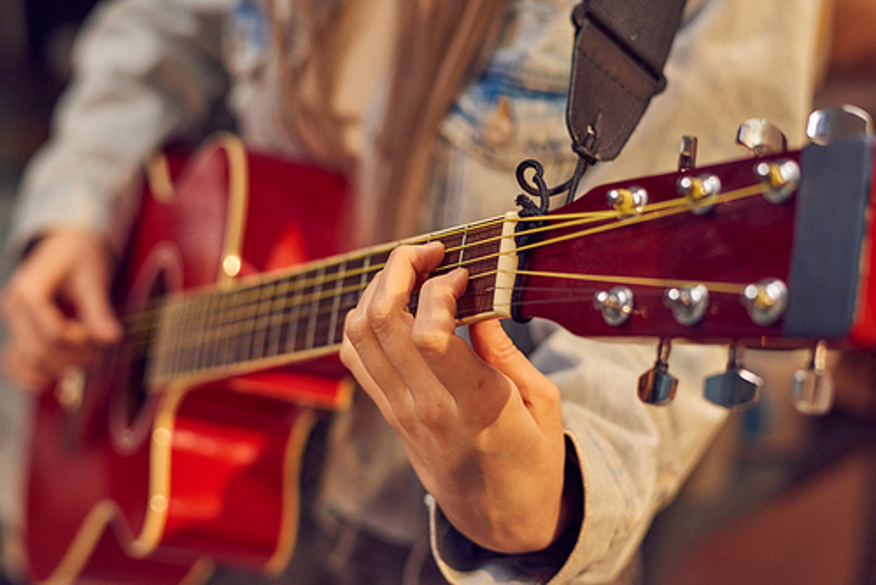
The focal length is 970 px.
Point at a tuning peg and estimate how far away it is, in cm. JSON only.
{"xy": [813, 384], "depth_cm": 43.3}
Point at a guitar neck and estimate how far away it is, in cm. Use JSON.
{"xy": [310, 305], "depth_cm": 65.9}
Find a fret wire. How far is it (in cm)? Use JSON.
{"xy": [335, 303], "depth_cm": 62.4}
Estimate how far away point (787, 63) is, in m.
0.69
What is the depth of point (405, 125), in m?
0.74
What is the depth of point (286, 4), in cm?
86.2
